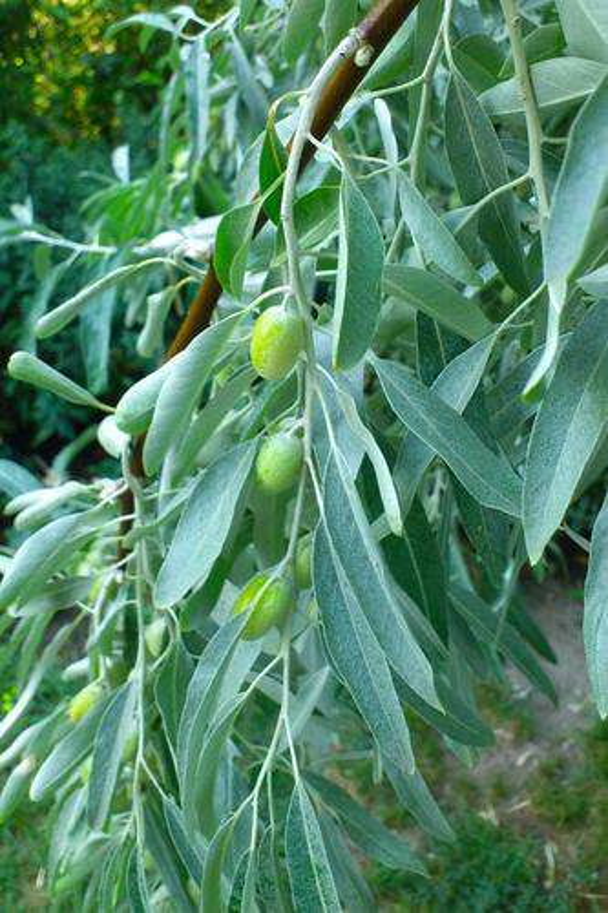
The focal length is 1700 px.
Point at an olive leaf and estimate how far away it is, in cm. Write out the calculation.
Location: (356, 276)
Endpoints: (351, 178), (351, 366)
Apparent span = 366 − 178 = 188 px
Physical span ≈ 3.8 cm
Distance from the camera = focal length × physical span ÷ apparent span = 1700 × 3.8 ÷ 188 = 34.4 cm
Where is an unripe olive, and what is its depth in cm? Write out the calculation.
Location: (276, 342)
Endpoints: (269, 378), (282, 305)
Apparent span = √((282 − 269)² + (378 − 305)²) = 74 px
Physical span ≈ 1.6 cm
Distance from the camera = focal length × physical span ÷ apparent span = 1700 × 1.6 ÷ 74 = 36.8 cm
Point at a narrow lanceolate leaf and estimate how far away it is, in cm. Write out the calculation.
Location: (371, 579)
Endpoints: (329, 461), (435, 705)
Apparent span = √((435 − 329)² + (705 − 461)²) = 266 px
Physical span ≈ 5.7 cm
Distance from the camera = focal length × physical span ÷ apparent span = 1700 × 5.7 ÷ 266 = 36.4 cm
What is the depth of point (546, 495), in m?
0.350
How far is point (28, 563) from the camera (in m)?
0.457
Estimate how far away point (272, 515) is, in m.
0.457
